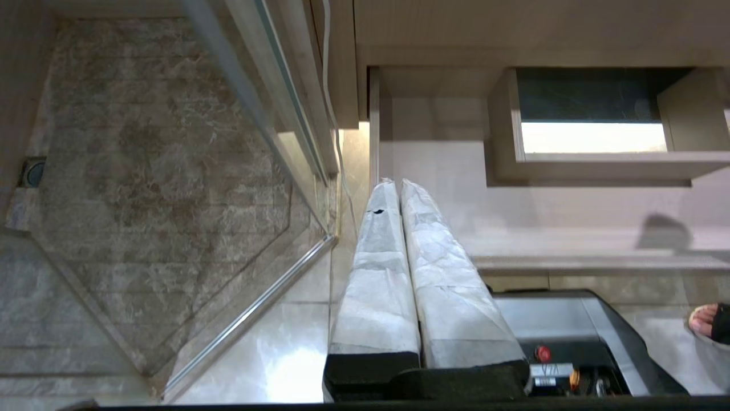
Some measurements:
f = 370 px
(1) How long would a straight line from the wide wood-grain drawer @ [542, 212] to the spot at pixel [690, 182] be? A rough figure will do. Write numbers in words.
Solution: fourteen inches
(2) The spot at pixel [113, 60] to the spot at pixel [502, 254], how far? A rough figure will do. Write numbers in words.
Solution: forty-two inches
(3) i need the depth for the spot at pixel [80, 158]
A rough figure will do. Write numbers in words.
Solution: thirty-five inches
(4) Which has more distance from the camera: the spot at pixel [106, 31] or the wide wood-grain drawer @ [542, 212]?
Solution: the spot at pixel [106, 31]
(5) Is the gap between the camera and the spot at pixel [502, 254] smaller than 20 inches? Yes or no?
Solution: no
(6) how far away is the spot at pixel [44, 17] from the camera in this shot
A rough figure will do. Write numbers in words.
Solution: thirty-seven inches
